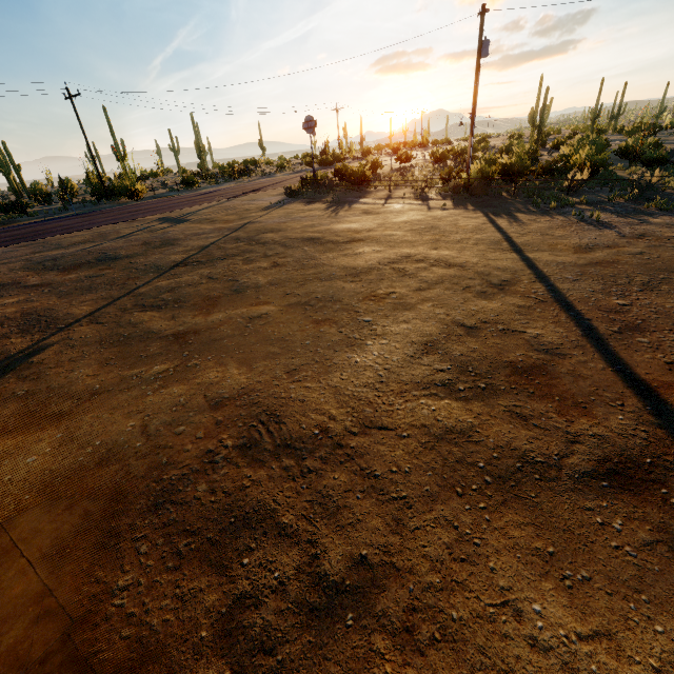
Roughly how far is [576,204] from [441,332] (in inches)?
536

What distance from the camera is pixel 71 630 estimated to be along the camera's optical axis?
2635 mm

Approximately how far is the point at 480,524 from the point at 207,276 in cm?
925

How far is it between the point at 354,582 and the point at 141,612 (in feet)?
5.63

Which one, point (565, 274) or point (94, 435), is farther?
point (565, 274)

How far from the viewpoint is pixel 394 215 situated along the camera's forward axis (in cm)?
1555

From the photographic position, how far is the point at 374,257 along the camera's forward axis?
400 inches

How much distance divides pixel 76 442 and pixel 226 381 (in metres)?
2.04

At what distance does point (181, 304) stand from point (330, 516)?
22.5 feet

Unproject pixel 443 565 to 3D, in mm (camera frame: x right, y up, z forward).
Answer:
(880, -1878, 2775)

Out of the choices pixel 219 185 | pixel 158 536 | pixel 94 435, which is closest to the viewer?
pixel 158 536

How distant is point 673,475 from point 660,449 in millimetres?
348

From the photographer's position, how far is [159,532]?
328 centimetres

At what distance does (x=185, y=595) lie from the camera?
109 inches

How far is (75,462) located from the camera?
13.6ft

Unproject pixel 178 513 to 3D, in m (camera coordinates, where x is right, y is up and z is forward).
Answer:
(-1.61, -1.79, 3.42)

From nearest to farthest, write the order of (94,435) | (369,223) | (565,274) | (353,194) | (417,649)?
(417,649), (94,435), (565,274), (369,223), (353,194)

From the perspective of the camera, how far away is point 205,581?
285cm

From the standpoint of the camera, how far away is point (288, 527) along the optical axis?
125 inches

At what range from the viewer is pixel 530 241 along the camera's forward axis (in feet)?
34.7

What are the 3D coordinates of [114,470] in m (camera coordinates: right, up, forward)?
(-2.63, -1.57, 3.97)

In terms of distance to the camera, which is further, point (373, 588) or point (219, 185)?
point (219, 185)

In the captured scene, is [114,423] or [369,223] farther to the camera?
[369,223]
